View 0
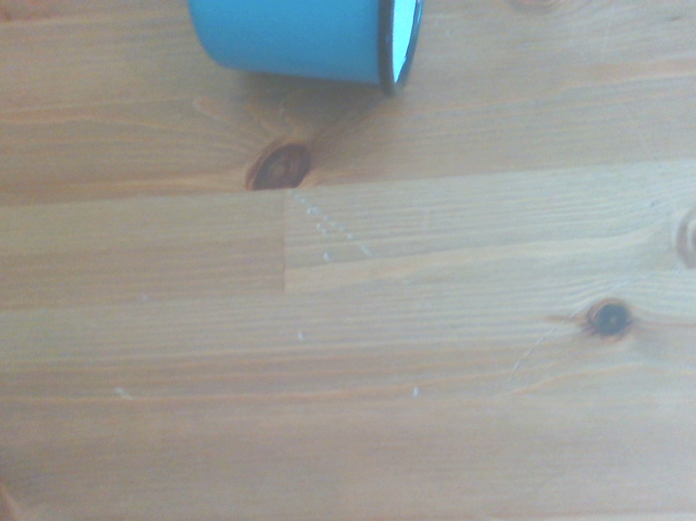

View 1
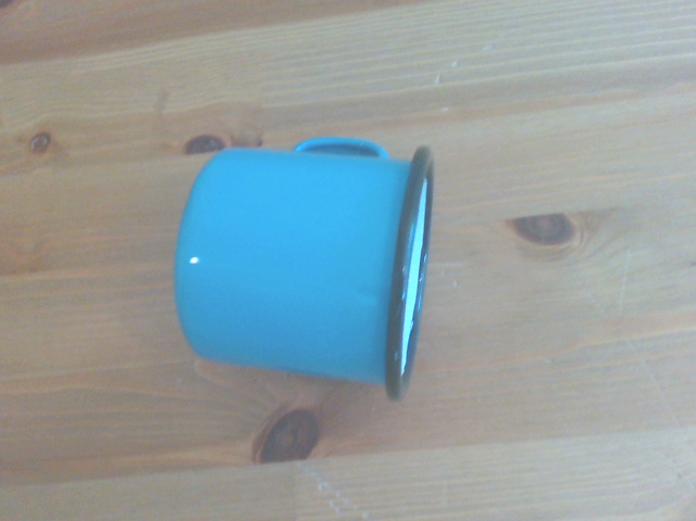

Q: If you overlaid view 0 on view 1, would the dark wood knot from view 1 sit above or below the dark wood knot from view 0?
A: Below.
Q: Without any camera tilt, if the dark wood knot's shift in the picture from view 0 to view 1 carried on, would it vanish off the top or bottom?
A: Bottom.
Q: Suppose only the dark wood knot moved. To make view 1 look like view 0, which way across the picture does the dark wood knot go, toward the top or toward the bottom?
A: Toward the top.
